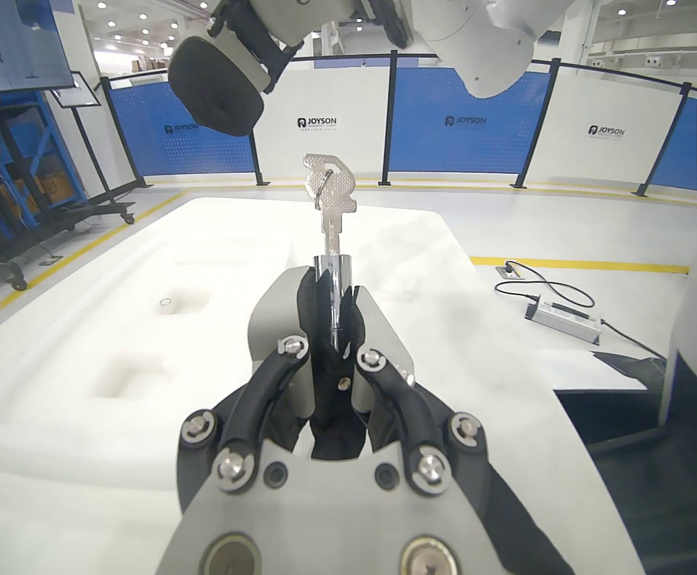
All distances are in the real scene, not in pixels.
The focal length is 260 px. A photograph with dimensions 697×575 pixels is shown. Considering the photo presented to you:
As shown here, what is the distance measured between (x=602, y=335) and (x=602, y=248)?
104.4 centimetres

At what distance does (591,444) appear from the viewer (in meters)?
0.447

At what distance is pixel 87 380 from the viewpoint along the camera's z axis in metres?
0.188

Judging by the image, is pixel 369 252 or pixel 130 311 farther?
pixel 369 252

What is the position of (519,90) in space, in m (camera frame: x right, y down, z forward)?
(1.695, -1.835, 2.216)

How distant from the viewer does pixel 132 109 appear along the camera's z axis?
268.9 cm

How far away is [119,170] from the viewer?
2865 millimetres

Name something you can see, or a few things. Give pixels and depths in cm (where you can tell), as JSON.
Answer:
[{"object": "split ring", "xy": [322, 185]}, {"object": "chrome cylinder lock", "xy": [335, 274], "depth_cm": 11.9}]

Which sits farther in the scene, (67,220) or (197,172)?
(197,172)

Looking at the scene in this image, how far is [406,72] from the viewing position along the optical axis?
7.531ft

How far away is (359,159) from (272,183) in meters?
1.045

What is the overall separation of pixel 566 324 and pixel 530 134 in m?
2.343

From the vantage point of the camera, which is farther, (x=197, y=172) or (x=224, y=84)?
(x=197, y=172)

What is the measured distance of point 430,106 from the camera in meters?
2.424

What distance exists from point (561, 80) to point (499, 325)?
330.1 cm

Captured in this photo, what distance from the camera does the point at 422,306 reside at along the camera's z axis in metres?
0.323

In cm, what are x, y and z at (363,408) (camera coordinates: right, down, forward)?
(1.0, 4.0, 8.9)

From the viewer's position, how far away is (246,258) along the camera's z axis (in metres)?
0.343
